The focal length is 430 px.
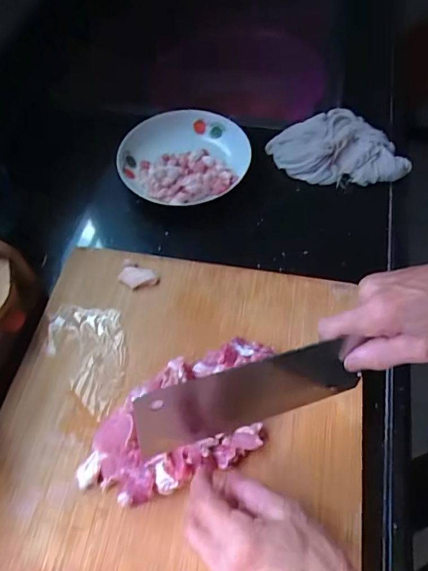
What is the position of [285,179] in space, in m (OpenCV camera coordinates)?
(0.094, -0.140, 0.571)

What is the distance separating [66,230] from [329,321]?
1.260 ft

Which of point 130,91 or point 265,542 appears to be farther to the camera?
point 130,91

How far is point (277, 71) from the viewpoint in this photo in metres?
1.057

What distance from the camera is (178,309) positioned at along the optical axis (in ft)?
1.500

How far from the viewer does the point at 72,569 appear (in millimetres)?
338

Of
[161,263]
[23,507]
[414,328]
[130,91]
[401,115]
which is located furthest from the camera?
[401,115]

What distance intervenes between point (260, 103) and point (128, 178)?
0.756 meters

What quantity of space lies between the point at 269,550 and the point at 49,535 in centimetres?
19.8

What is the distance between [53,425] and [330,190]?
0.425 m

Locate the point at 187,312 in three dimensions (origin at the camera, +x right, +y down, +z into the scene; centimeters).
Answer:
(-2.8, 2.8, 45.4)

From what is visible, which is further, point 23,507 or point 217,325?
point 217,325

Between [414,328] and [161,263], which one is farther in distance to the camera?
[161,263]

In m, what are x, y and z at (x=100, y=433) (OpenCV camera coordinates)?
(-0.098, 0.128, 0.377)

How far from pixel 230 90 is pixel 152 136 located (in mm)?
561

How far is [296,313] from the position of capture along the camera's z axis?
447 mm

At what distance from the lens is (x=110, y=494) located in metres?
0.367

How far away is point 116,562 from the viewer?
1.113 ft

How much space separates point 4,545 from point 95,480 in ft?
0.272

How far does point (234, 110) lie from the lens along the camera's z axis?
1.176m

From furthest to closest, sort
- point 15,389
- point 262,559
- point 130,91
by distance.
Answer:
point 130,91 > point 15,389 > point 262,559

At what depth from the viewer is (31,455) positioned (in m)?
0.387

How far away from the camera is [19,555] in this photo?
34.4 centimetres
